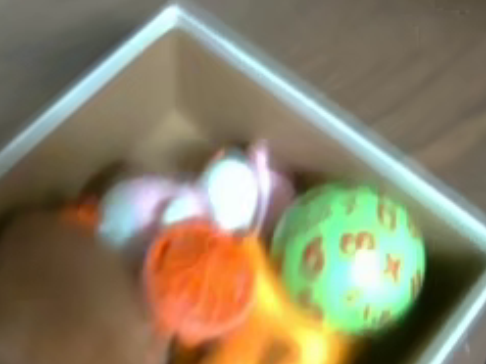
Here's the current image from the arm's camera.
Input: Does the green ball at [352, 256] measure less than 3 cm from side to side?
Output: no
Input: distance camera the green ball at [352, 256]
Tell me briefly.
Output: The camera is separated from the green ball at [352, 256] by 27.0 cm.
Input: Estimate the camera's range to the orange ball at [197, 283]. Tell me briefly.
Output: The camera is separated from the orange ball at [197, 283] by 29.0 cm.
